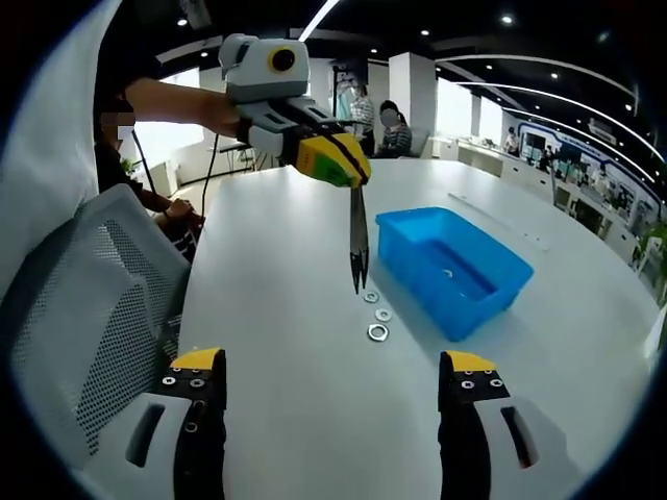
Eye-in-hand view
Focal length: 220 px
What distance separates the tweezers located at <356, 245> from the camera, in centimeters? 17.1 cm
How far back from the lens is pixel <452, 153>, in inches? 102.7 in
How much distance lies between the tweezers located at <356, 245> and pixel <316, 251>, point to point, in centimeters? 12.6 cm
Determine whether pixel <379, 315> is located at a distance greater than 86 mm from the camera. yes
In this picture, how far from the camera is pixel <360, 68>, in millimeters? 1374 mm
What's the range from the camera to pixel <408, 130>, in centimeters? 194.6 cm
